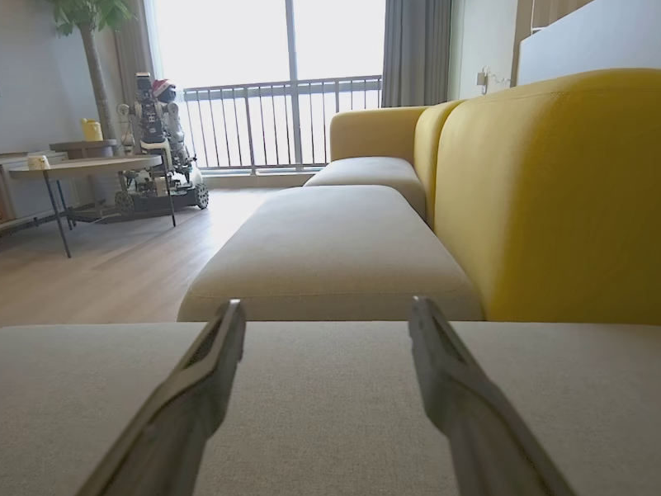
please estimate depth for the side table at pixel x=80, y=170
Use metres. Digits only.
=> 2.06
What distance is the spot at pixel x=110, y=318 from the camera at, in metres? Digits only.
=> 1.41
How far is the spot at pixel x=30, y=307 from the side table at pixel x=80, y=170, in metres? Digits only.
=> 0.82
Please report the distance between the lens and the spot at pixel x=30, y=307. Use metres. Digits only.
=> 1.54
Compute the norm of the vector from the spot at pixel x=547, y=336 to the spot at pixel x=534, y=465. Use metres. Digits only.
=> 0.48
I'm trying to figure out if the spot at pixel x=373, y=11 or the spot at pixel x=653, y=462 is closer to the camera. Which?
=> spot at pixel x=653, y=462
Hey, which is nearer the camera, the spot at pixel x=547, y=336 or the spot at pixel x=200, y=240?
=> spot at pixel x=547, y=336
